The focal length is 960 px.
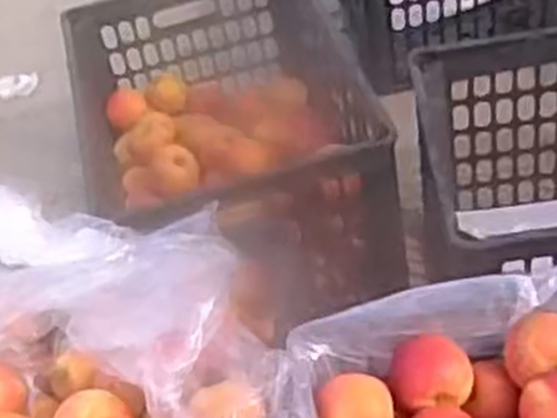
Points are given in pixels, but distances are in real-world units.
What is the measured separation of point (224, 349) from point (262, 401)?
0.208 ft

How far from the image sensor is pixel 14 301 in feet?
3.011

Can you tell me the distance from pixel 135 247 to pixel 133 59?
0.525 meters

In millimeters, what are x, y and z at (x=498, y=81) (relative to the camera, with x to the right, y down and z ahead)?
(251, -145, 1113)

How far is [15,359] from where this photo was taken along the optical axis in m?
0.931

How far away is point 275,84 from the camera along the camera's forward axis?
142.4 cm

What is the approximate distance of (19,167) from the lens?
4.990 feet

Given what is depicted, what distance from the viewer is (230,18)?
1354 millimetres

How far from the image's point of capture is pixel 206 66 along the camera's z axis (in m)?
1.384

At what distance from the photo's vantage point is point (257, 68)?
1406 millimetres

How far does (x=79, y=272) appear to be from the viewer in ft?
2.946

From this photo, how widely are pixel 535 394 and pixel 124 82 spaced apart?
795 millimetres

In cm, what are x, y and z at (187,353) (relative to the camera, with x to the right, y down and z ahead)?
(-7.1, 11.3, 74.7)

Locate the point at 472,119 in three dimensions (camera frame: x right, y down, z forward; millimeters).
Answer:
(227, -105, 1141)

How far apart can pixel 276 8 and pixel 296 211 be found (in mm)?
416

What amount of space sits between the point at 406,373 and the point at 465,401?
0.053 metres

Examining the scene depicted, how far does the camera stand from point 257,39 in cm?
138.4

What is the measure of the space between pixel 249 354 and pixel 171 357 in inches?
2.67
